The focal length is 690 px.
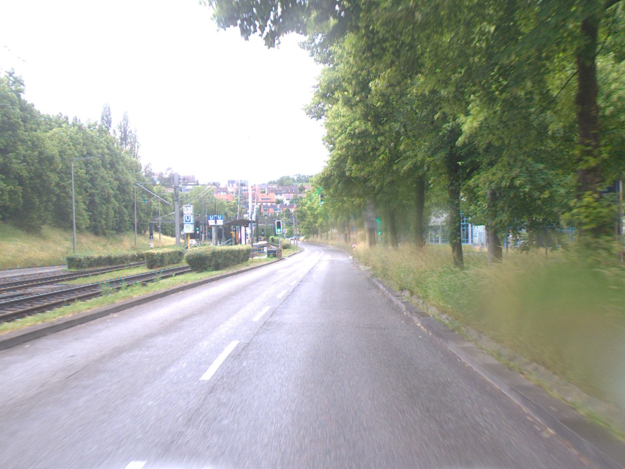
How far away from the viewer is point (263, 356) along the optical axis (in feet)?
31.5

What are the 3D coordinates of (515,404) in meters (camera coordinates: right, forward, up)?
(1.97, 6.64, -1.57)

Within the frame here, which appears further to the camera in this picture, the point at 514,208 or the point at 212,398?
the point at 514,208

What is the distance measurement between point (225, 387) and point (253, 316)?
24.5 feet

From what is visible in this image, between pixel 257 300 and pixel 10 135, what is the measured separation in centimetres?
5445

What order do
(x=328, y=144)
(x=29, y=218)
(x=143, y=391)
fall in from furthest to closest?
1. (x=29, y=218)
2. (x=328, y=144)
3. (x=143, y=391)

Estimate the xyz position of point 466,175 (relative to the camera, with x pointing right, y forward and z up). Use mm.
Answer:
(3881, 17303, 1426)

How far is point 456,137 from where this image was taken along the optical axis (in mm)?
18027

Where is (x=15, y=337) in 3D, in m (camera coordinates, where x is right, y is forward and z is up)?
(-4.56, 10.66, -1.51)

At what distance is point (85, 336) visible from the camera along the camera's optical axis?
11.9 m

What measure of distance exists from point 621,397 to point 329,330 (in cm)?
739

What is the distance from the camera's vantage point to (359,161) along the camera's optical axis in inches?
947

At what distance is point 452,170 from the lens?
18.2 m

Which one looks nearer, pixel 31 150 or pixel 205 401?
pixel 205 401

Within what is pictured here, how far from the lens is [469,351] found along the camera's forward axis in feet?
30.4

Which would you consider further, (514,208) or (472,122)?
(514,208)

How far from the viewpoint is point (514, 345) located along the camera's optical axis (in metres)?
8.52

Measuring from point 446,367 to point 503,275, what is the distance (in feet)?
4.40

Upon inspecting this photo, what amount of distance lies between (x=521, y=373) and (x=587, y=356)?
1.16m

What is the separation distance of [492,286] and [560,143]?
811 cm

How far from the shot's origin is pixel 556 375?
22.9ft

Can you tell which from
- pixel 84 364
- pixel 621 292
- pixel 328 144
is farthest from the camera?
pixel 328 144

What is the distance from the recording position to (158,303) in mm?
18254
